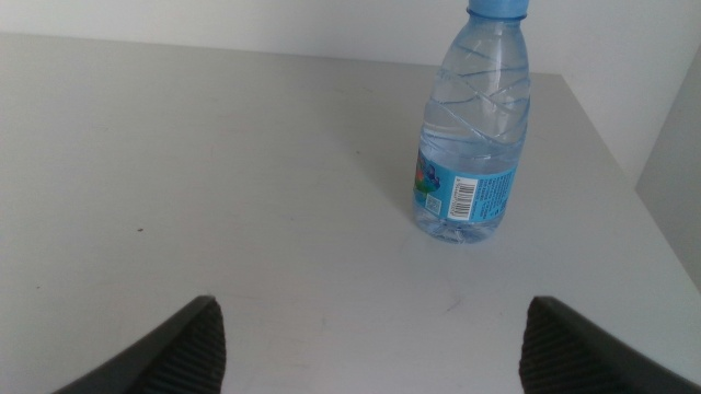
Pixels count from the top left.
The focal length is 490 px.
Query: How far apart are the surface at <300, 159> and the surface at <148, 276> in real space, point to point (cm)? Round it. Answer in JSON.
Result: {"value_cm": 17}
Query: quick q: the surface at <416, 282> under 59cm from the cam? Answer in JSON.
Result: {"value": true}
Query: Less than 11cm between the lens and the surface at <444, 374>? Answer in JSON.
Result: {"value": false}
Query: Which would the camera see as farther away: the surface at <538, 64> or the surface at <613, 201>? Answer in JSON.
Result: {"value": "surface at <538, 64>"}
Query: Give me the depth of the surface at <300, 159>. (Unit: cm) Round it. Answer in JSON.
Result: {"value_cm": 43}
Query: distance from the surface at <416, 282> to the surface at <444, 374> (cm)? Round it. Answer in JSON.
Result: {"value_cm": 7}
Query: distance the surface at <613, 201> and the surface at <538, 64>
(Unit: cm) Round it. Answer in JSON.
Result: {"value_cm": 25}
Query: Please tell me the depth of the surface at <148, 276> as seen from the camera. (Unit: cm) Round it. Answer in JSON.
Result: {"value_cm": 31}
